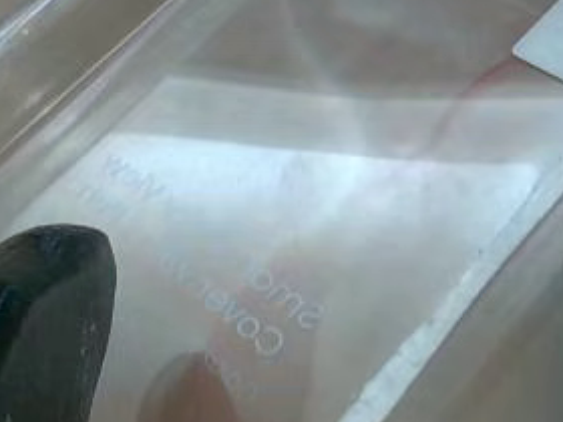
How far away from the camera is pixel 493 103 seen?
13.1cm

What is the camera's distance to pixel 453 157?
128mm

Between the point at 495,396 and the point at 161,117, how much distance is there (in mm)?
76

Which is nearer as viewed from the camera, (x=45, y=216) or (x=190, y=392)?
(x=190, y=392)

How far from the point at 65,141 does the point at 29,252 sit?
6.7 centimetres

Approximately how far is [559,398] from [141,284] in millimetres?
64

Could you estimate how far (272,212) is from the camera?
13.1 centimetres

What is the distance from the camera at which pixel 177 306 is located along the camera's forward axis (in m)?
0.13

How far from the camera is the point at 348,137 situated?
13.5 centimetres

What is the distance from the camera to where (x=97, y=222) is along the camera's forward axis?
13.9 centimetres

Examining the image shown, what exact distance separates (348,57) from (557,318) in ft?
0.20

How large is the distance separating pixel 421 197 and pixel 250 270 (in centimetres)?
2.8

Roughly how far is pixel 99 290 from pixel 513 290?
5.6cm

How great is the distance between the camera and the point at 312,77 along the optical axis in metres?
0.14

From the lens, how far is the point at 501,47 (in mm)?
137

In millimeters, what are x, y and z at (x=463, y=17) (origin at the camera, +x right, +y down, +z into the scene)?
(32, -34, 142)

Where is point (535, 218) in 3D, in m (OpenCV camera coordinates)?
(0.037, 0.001, 0.118)

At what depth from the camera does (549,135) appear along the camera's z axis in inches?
4.92

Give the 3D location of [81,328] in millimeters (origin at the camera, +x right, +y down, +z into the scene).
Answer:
(-22, 13, 92)
